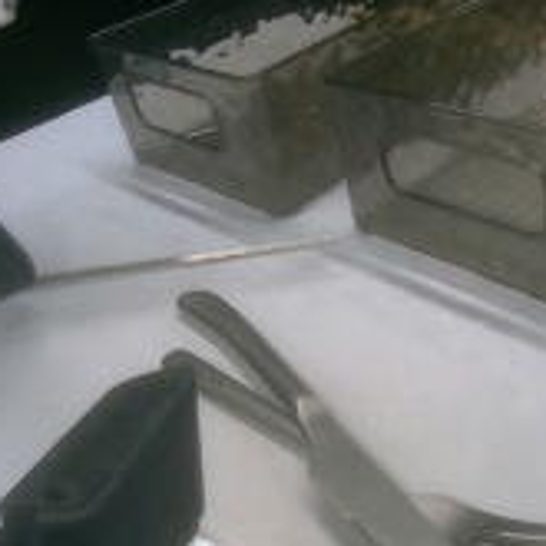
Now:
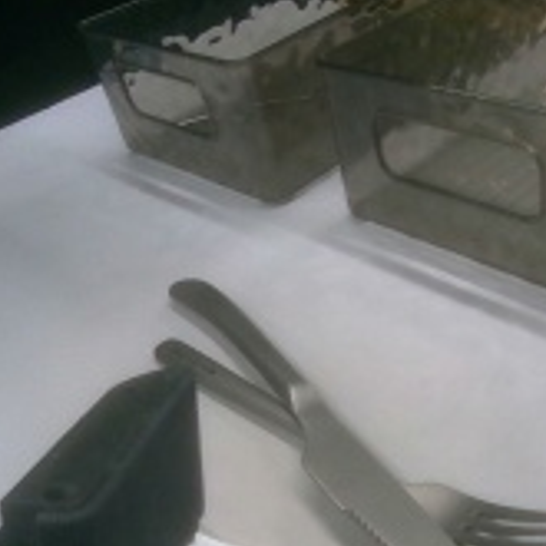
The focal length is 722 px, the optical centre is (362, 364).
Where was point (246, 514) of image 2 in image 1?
[253, 523]
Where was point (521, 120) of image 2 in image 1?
[526, 139]
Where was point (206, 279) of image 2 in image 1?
[213, 290]
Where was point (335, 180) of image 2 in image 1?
[342, 194]
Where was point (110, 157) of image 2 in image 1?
[118, 167]
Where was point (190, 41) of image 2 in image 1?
[198, 54]
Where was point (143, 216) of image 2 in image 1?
[151, 227]
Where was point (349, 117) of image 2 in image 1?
[356, 133]
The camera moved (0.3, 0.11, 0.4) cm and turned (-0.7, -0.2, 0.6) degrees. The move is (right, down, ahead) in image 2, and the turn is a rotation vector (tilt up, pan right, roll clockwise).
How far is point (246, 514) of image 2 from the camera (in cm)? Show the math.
In image 1: (253, 523)
Lens distortion: small
Without the rotation = (253, 523) rotated by (0.7, 0.2, -0.6) degrees = (257, 515)
Disparity in x = 257 − 246 = 11 px
Pixels from centre = 257 − 362 = -105 px
Depth = (focal length × move right − pixels from centre × move ahead) ÷ disparity = (722 × 0.3 − (-105) × 0.4) ÷ 11 = (216.6 − (-42)) ÷ 11 = 258.6 ÷ 11 = 23.5 cm
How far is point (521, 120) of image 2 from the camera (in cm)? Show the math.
In image 1: (526, 139)
Lens distortion: small
Without the rotation = (526, 139) rotated by (0.7, 0.2, -0.6) degrees = (527, 127)
Disparity in y = 127 − 120 = 7 px, too small to triangulate
Depth ≈ 24.8 cm
